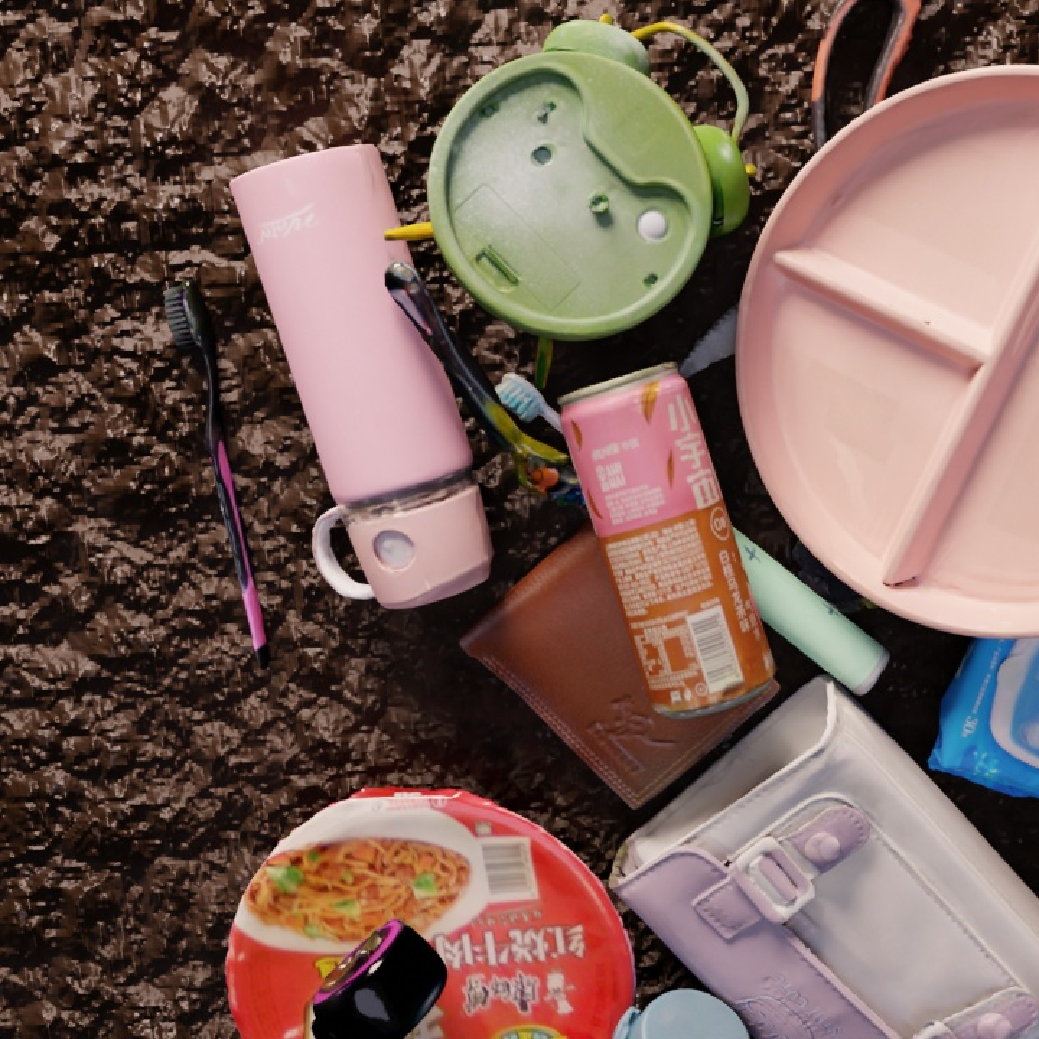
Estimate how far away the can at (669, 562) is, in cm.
57.6
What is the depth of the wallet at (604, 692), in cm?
63.4
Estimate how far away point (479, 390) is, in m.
0.57
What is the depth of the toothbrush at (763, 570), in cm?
61.8
